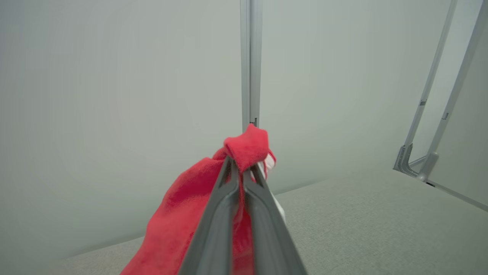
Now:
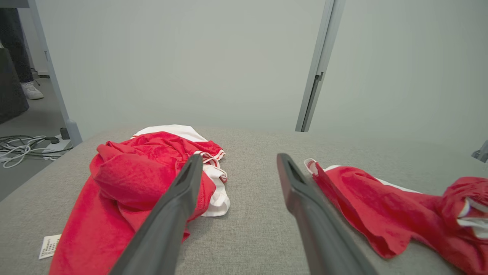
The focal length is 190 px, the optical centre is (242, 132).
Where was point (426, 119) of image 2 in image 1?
[361, 135]
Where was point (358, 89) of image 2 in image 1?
[298, 125]
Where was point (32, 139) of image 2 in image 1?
out of view
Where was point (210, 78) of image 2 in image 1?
[123, 155]
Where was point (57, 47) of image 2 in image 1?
out of view
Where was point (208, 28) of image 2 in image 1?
[102, 97]
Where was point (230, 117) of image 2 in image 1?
[163, 190]
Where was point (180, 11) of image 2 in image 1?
[53, 83]
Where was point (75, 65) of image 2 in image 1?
out of view
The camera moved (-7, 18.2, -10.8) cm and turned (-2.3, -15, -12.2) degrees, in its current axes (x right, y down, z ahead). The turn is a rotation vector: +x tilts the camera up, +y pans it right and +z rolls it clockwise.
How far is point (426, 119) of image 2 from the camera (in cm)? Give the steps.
In image 1: (361, 135)
Lens distortion: too large to triangulate
Depth ≈ 83.2 cm
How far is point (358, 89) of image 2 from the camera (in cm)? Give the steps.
In image 1: (298, 125)
Lens distortion: small
Corrected for the turn = (298, 125) rotated by (2.3, 15, 12.2) degrees = (359, 135)
Disparity in y = 135 − 89 = 46 px
Pixels from centre = 135 − 132 = 3 px
Depth = (focal length × move down − pixels from centre × move ahead) ÷ disparity = (190 × 18.2 − 3 × (-10.8)) ÷ 46 = (3458 − (-32.4)) ÷ 46 = 3490.4 ÷ 46 = 75.9 cm
